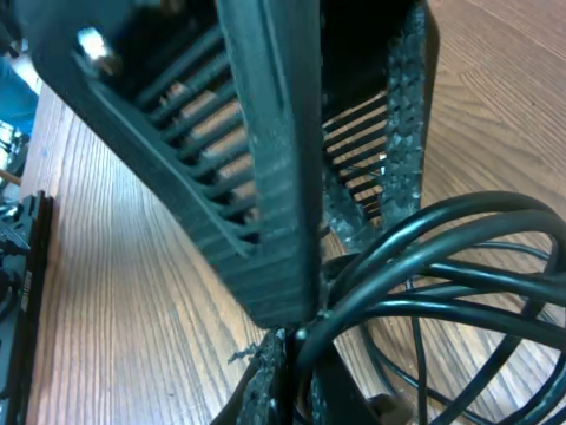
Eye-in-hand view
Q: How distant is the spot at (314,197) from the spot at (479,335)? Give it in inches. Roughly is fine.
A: 9 in
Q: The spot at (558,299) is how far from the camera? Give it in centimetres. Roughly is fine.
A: 8 cm
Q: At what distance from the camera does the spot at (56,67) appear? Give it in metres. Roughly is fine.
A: 0.08 m
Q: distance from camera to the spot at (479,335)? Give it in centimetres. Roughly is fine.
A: 25 cm
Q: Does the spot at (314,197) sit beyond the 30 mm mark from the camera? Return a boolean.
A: true
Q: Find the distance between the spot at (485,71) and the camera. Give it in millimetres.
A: 377 mm
